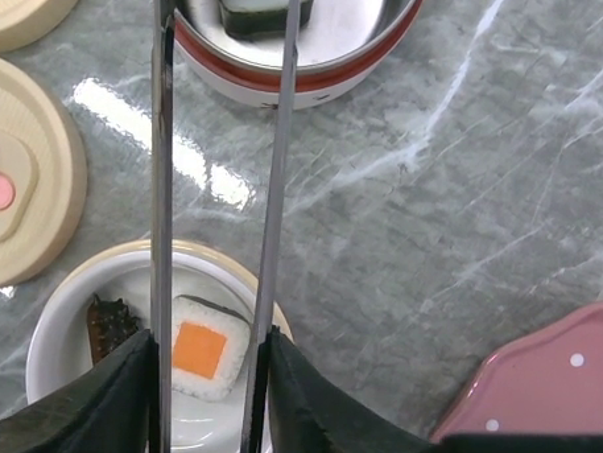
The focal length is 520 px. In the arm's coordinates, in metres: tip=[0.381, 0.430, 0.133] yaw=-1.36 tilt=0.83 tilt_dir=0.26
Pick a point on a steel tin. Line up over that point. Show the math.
Steel tin: at (376, 46)
Going straight down, the gripper lands at: (227, 312)
Error right in the image ≈ 0.060 m
Error up in the image ≈ 0.108 m
Image right, in the arm's axes = (cos(yaw), sin(yaw)) = (cos(-1.36), sin(-1.36)) = (0.209, -0.978)
Image up, in the arm's axes = (-sin(yaw), cos(yaw)) = (0.978, 0.209)
Move = error right × image right + error up × image up = 0.060 × (0.209, -0.978) + 0.108 × (0.978, 0.209) = (0.118, -0.036) m
New position = tip + move = (0.381, 0.430) + (0.118, -0.036) = (0.499, 0.394) m
Length of the move = √(0.118² + (-0.036)²) = 0.123 m
Lined up before the move (within 0.02 m)? 0.123 ≥ 0.02, so no
